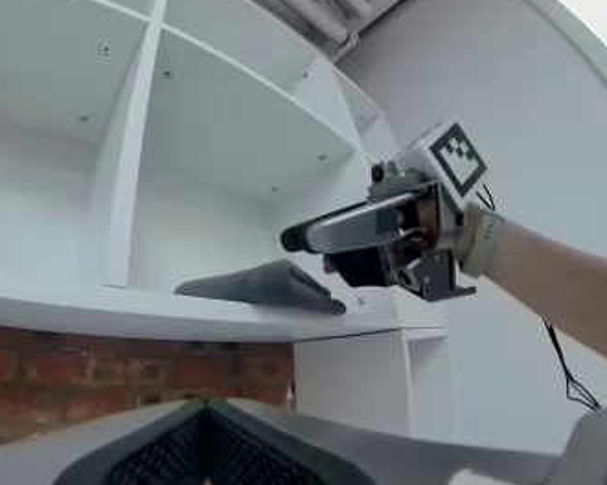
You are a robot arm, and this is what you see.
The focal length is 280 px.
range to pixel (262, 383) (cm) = 55.8
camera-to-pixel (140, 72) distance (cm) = 20.5
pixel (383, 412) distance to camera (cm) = 40.0
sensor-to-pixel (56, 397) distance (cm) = 25.3
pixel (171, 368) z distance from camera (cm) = 41.4
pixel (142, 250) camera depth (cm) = 38.7
